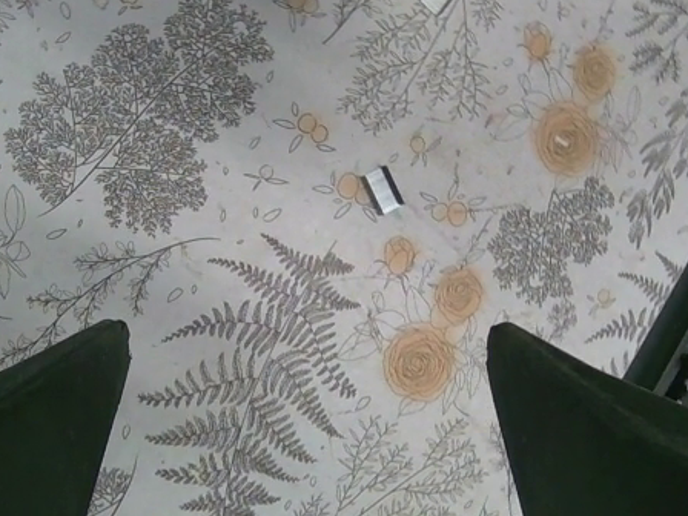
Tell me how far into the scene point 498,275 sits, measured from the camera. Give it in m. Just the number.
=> 0.325
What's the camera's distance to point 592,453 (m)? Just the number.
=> 0.095
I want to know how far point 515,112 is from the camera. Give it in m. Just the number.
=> 0.325
